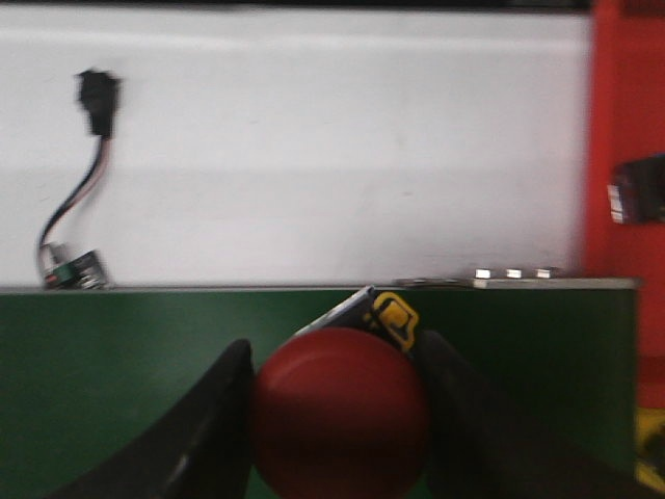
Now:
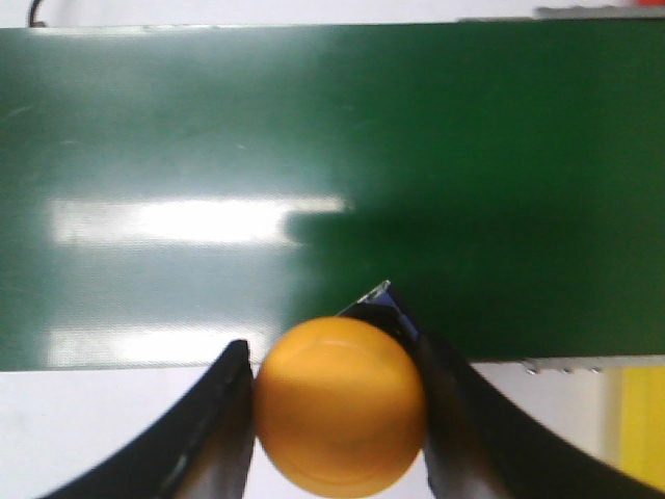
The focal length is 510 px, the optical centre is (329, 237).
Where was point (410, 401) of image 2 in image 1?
moved
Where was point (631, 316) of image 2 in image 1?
out of view
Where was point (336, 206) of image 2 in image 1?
hidden
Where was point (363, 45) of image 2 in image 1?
[333, 308]
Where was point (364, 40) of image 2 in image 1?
[334, 303]
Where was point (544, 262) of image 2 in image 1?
out of view
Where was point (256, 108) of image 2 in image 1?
hidden
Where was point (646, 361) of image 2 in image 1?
out of view
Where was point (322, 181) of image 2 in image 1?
hidden
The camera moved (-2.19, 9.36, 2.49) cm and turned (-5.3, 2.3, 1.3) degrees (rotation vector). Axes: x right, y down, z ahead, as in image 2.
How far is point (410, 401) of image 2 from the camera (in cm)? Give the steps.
Same point in image 1: it moved, so can't triangulate
Depth ≈ 10.1 cm
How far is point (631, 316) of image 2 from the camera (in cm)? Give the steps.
Same point in image 1: out of view, so can't triangulate
Depth ≈ 22.4 cm
